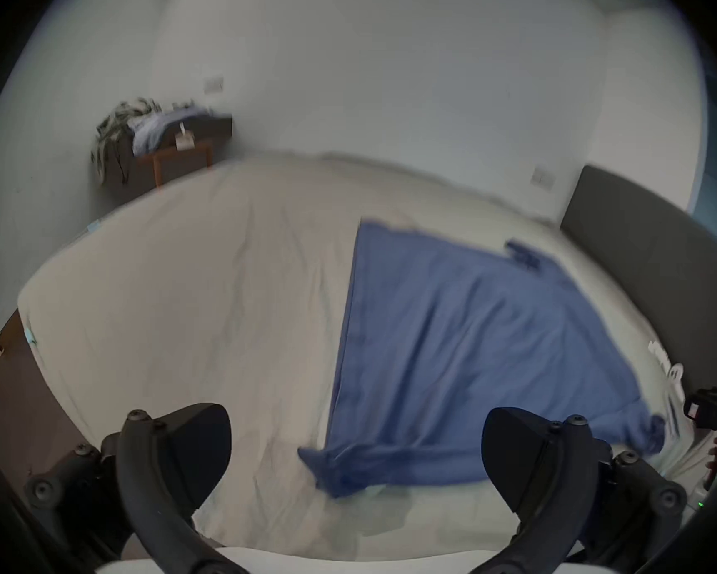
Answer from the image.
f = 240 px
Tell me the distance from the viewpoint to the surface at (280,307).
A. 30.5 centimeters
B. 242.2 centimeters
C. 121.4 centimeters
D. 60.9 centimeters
A
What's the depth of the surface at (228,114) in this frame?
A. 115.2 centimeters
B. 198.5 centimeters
A
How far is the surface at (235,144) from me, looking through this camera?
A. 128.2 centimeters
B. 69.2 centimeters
A
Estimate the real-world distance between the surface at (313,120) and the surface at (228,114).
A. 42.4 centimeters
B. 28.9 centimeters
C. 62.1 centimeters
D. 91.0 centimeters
C
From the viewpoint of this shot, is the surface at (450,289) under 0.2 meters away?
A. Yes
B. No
B
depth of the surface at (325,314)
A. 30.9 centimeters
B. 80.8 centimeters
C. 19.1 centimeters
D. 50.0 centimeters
A
